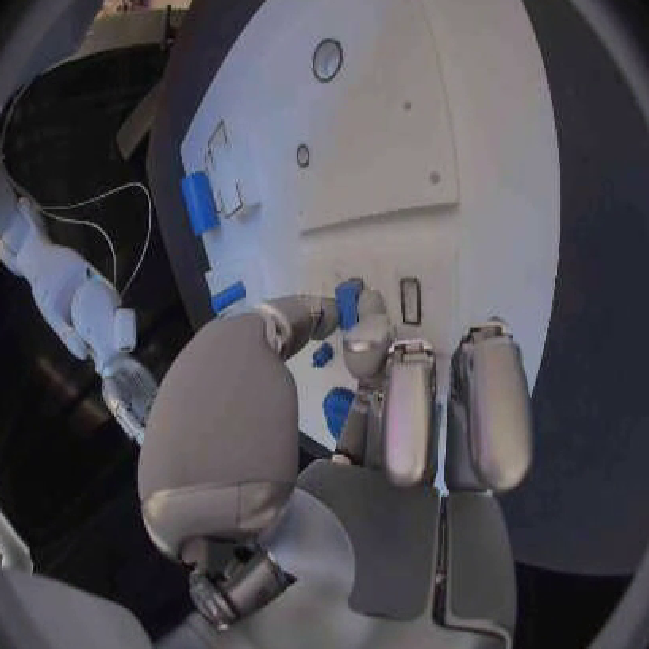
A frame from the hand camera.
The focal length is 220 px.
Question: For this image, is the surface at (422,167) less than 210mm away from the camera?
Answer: Yep.

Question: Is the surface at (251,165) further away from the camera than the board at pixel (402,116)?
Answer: Yep.

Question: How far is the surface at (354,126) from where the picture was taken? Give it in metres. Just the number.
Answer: 0.099

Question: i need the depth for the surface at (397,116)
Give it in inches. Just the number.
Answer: 3.3

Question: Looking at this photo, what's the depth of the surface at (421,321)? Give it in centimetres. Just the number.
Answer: 11.9

